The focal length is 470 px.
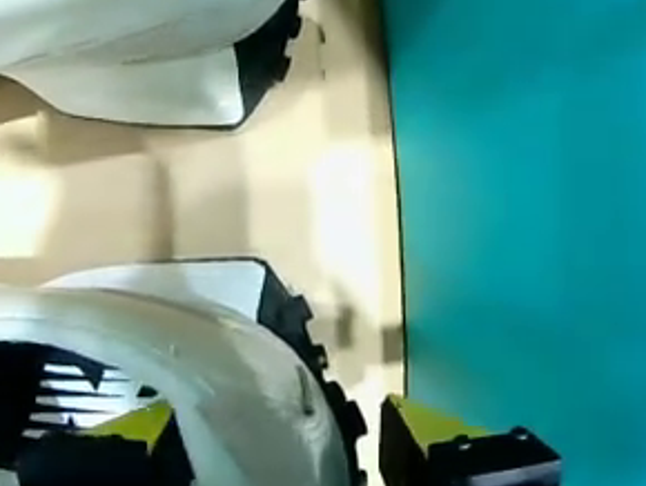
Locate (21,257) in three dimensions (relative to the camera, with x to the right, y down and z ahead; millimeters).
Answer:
(-117, 6, 156)

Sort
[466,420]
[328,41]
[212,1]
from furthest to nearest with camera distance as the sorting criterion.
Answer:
[328,41], [466,420], [212,1]

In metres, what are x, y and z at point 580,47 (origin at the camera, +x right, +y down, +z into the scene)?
(0.055, -0.041, 0.083)

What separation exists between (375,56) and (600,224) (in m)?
0.133

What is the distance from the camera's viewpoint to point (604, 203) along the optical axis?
0.082 meters

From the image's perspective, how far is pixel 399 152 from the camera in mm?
182

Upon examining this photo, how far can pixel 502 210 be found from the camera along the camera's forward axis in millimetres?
119

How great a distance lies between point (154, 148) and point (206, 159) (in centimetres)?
2.0

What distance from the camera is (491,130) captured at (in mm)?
122

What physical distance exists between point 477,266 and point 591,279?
48 mm

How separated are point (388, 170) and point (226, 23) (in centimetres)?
9.3

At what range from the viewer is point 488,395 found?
0.128 m

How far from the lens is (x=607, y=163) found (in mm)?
81

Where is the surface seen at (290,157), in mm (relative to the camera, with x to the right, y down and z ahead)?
(-12, -33, 180)

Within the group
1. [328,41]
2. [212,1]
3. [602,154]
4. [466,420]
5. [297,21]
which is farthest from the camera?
[328,41]

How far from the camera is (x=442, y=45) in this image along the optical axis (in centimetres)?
14.2

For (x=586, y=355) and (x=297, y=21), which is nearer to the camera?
(x=586, y=355)

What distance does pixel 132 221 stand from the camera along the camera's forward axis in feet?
0.547

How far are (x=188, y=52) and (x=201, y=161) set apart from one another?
0.051 m

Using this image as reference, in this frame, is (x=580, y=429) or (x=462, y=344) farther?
(x=462, y=344)

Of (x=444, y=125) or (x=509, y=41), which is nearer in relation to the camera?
(x=509, y=41)

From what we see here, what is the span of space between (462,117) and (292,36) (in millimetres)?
73

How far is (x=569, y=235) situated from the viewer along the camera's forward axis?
0.309 ft
